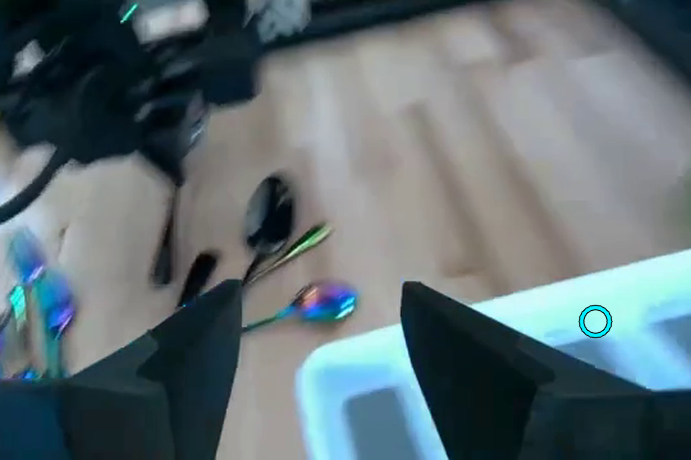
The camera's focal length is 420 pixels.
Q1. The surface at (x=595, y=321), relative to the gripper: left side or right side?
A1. right

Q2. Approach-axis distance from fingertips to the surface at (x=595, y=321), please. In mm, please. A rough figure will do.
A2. 107

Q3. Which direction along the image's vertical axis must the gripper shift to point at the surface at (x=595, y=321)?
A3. down

